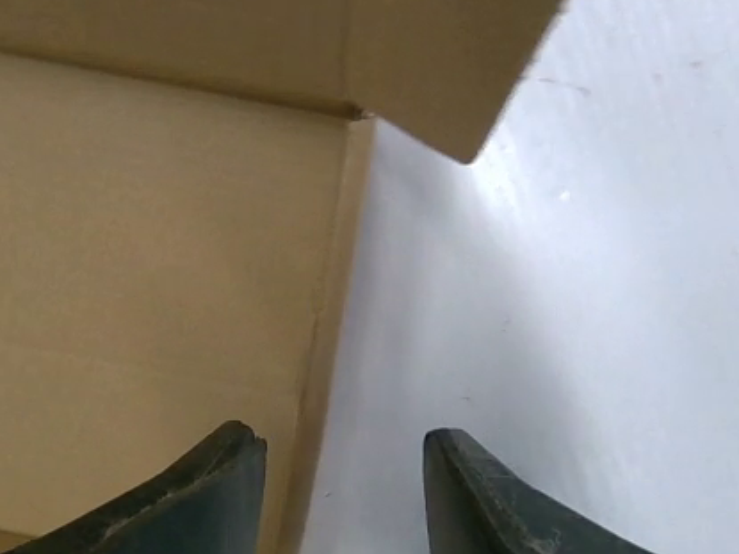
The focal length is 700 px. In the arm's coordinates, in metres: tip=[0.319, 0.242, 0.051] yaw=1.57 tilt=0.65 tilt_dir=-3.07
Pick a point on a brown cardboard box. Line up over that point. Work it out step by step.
Brown cardboard box: pixel (64, 260)
Going straight down, the gripper lands at: (349, 388)
Gap right in the image ≈ -0.073 m
Gap up in the image ≈ 0.033 m
Image right, in the arm's axes = (cos(yaw), sin(yaw)) = (cos(1.57), sin(1.57)) = (0.001, 1.000)
Image up, in the arm's axes = (-sin(yaw), cos(yaw)) = (-1.000, 0.001)
Move = gap right × image right + gap up × image up = -0.073 × (0.001, 1.000) + 0.033 × (-1.000, 0.001) = (-0.033, -0.073) m
New position = tip + move = (0.319, 0.242) + (-0.033, -0.073) = (0.286, 0.169) m
Length of the move = √((-0.033)² + (-0.073)²) = 0.080 m
Lined up already (within 0.02 m)? 0.080 ≥ 0.02, so no
